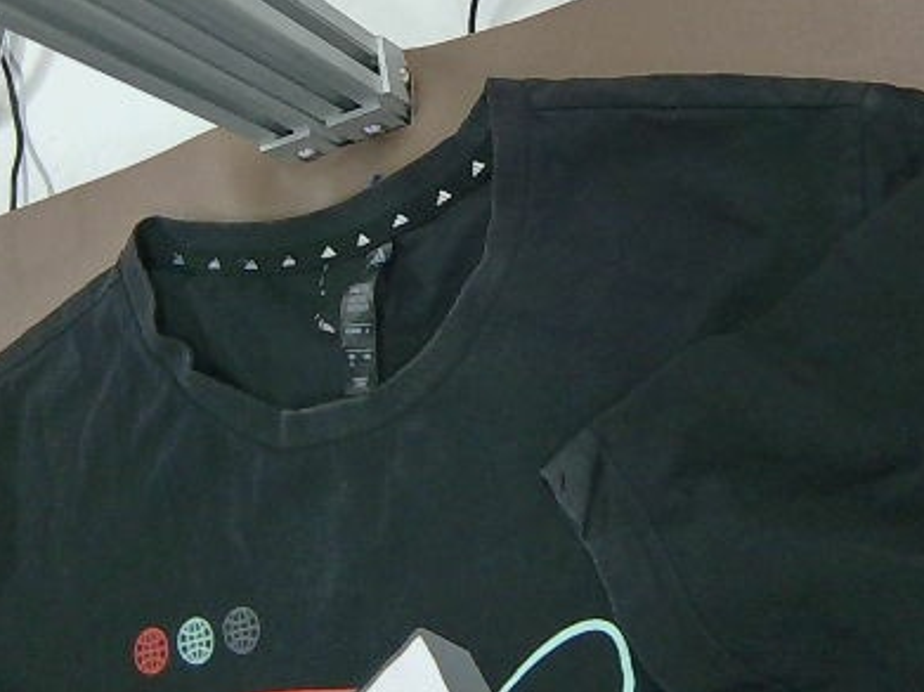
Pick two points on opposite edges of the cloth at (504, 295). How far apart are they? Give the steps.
Actual size ≈ 21.8 cm
Opposite edges: (504, 83), (504, 676)
Size in the image = 676 - 83 = 593 px
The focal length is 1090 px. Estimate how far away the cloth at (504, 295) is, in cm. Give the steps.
Distance from the camera = focal length * actual size / size in the image = 1090 * 21.8 / 593 = 40.1 cm
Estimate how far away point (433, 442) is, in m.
0.414
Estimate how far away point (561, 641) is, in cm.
37.9
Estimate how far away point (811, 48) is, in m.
0.396
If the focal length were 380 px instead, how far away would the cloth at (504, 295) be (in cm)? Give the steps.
Distance from the camera = focal length * actual size / size in the image = 380 * 21.8 / 593 = 14.0 cm
